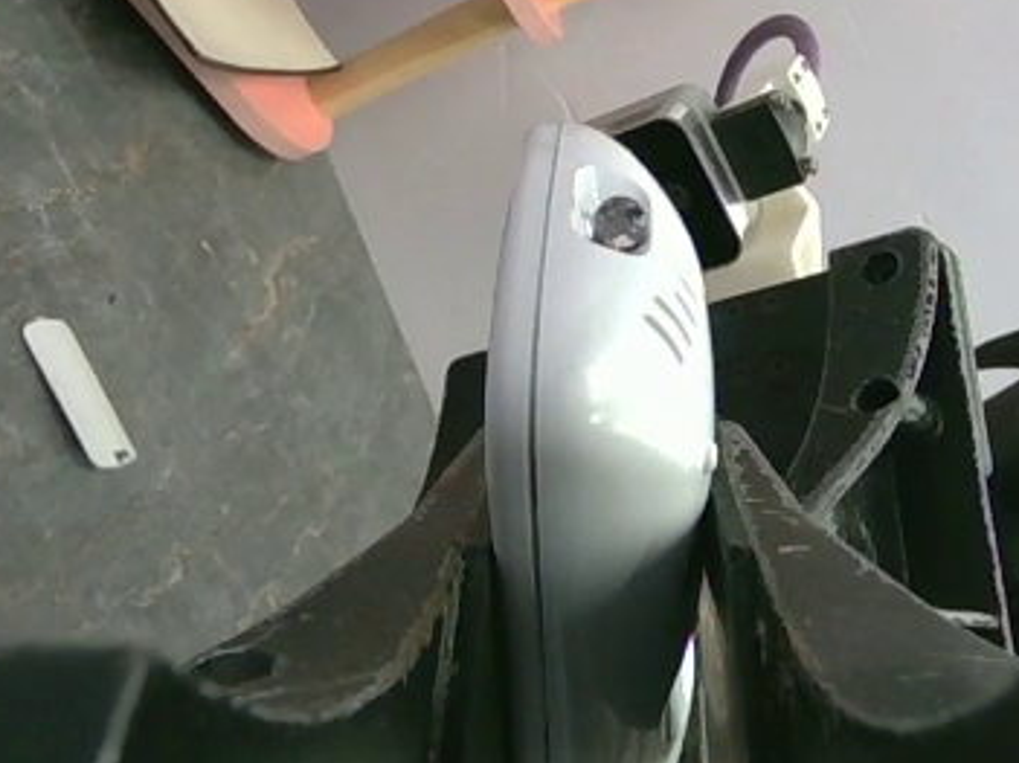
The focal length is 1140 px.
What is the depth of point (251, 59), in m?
0.608
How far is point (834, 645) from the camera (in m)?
0.080
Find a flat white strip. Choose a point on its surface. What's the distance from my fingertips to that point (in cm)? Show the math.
Where the fingertips would meet: at (612, 456), depth: about 14.9 cm
Flat white strip: at (79, 393), depth: about 42.2 cm
Ahead = object depth - fingertip depth = 42.2 - 14.9 = 27.3 cm
Right of the fingertips: about -20.3 cm
Down from the fingertips: about 1.3 cm
Straight-line distance = sqrt(ahead^2 + right^2 + down^2) = sqrt(27.3^2 + (-20.3)^2 + 1.3^2) = 34.0 cm
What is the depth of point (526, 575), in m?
0.094
